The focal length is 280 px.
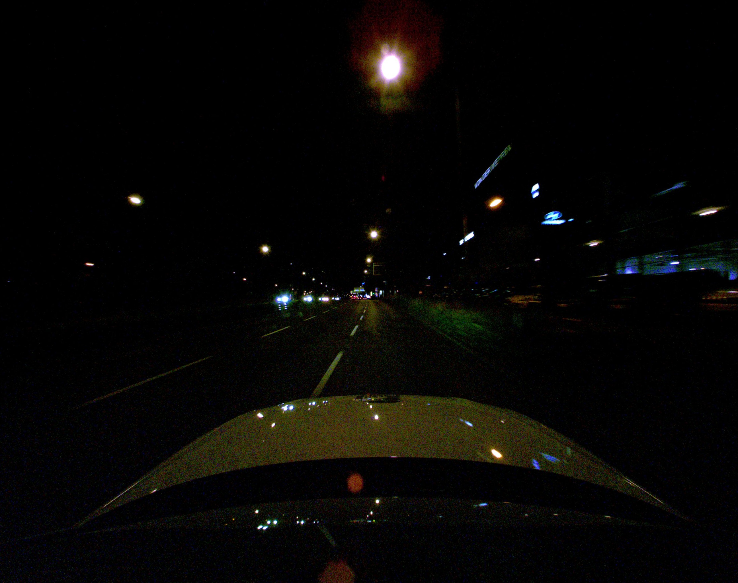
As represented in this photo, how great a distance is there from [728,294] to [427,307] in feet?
40.2

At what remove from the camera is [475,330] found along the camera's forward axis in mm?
7886

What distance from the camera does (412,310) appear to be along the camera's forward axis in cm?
1978

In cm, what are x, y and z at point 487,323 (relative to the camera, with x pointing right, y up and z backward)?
(327, -96, -797)

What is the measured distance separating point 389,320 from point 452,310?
493 cm

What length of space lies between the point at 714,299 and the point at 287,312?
21.6 meters

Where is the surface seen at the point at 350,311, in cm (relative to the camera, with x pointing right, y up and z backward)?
(-192, -173, -2222)

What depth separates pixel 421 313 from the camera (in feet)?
56.3

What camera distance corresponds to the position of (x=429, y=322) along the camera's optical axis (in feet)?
42.7

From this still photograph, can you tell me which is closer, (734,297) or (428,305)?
(734,297)

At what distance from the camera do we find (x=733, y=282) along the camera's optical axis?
773 cm

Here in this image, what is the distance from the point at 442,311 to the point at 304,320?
749 cm

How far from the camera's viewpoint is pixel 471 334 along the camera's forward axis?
7766mm

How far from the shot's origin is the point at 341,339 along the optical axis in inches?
355

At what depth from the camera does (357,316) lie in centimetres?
1849

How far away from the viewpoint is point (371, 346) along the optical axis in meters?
7.84

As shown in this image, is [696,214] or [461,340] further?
[696,214]

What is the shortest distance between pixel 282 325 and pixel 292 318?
11.4 ft

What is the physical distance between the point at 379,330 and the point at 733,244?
1299 inches

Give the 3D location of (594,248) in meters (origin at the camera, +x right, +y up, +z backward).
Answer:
(18.57, 3.47, -23.21)
